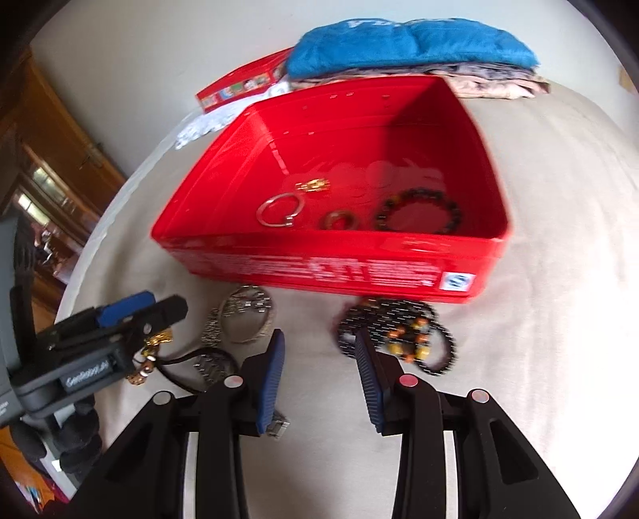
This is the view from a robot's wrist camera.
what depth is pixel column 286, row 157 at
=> About 27.8 cm.
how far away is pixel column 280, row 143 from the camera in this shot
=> About 30.3 cm.
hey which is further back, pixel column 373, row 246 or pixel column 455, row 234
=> Pixel column 455, row 234.
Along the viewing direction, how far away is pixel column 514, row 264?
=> About 13.6 cm.
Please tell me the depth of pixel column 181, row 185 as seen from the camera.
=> About 19.5 cm.
